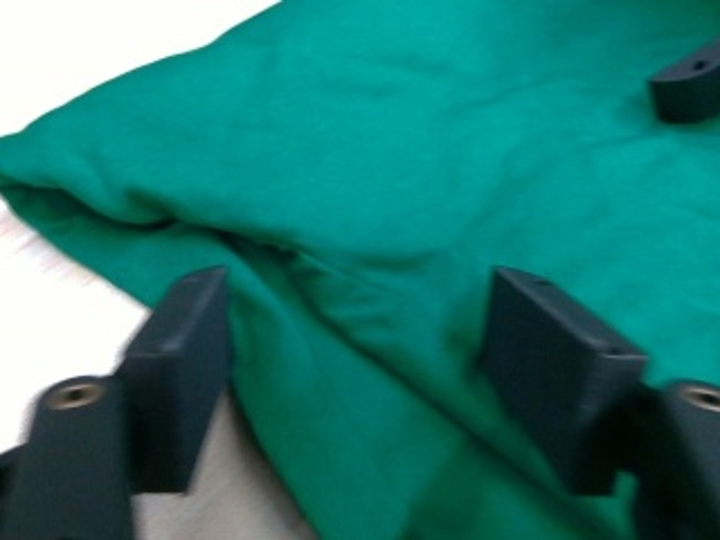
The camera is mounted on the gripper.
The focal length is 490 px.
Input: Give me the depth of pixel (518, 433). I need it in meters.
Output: 0.087 m
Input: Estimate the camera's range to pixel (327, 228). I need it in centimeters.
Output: 10.1 cm
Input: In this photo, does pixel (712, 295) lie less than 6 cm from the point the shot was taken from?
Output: no
